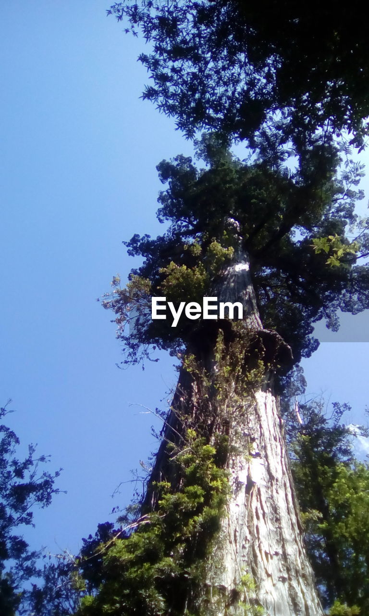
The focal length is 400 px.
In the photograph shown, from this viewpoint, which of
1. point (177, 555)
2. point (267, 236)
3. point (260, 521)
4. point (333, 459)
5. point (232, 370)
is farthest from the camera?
point (267, 236)

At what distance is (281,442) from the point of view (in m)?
4.82

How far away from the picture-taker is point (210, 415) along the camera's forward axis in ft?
14.0

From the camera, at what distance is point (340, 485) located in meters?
5.80

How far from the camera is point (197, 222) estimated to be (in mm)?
11625

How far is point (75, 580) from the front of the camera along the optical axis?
3100mm

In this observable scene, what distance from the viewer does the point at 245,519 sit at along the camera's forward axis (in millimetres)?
3684

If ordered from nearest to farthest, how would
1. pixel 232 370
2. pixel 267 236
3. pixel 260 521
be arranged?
1. pixel 260 521
2. pixel 232 370
3. pixel 267 236

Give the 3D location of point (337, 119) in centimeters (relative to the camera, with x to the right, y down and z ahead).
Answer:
(253, -312, 664)

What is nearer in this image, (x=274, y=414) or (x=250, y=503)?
(x=250, y=503)

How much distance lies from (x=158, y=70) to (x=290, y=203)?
4.47m

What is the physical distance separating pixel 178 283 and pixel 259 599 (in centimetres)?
497

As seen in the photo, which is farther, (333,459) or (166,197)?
(166,197)

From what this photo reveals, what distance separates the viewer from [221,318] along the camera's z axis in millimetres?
5883

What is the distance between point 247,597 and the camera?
3.02 metres

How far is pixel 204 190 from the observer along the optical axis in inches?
431

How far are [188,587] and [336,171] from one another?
9825 mm

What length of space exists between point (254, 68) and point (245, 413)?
20.8ft

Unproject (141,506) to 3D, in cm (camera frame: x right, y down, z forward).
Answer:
(-44, 202, 409)

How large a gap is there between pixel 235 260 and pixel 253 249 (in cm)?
245

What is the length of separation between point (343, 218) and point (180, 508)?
11.0m

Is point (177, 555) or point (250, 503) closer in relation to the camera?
point (177, 555)

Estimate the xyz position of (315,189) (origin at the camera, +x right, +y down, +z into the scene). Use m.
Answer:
(3.25, -2.92, 9.93)
